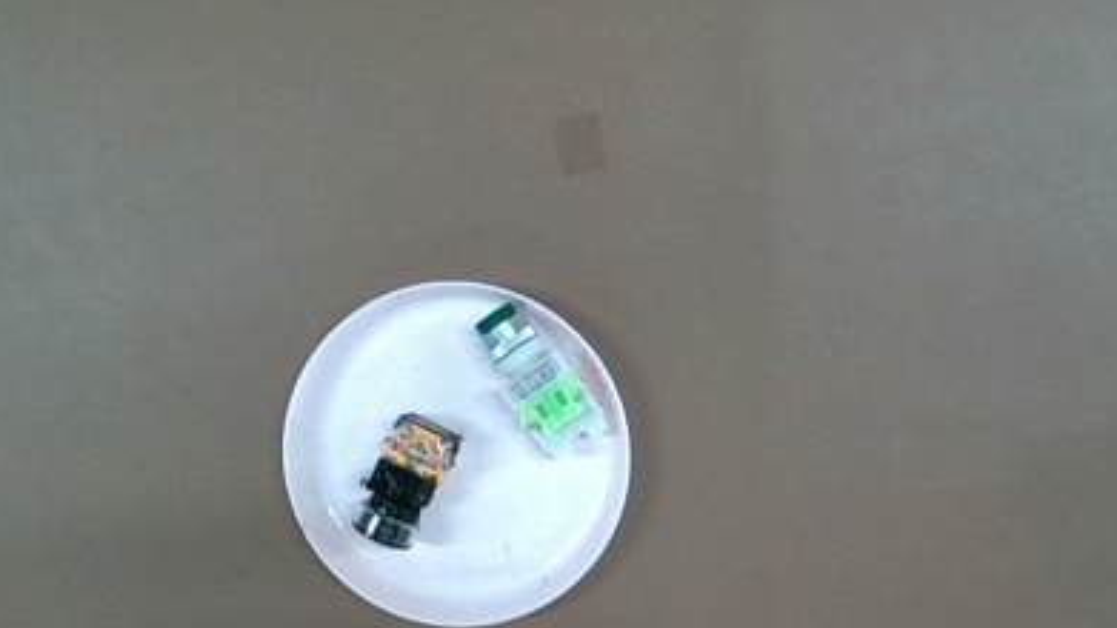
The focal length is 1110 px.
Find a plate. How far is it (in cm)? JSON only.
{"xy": [515, 529], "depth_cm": 60.3}
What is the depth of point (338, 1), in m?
0.575
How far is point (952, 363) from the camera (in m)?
0.586
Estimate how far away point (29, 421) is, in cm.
60.5
